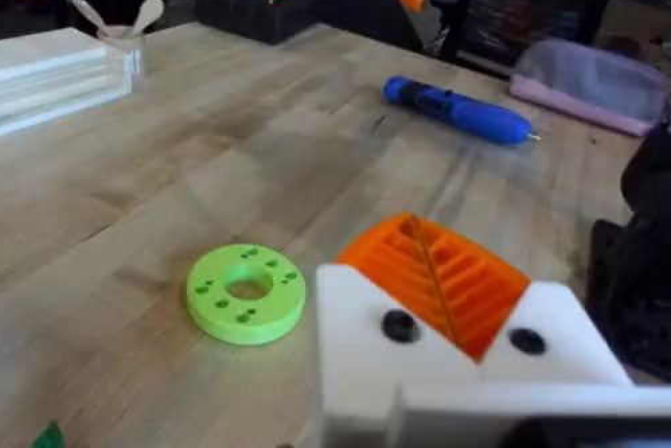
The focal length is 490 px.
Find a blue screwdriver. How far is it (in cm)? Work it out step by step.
Location: (487, 120)
Edges: (384, 87), (539, 138)
Apparent span = sqrt((539 - 384)^2 + (138 - 87)^2) = 163 px
Physical span: about 23.5 cm
Depth = focal length * physical span / apparent span = 490 * 23.5 / 163 = 70.6 cm
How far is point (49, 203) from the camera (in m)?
0.44
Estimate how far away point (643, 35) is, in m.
1.64
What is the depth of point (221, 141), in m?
0.57
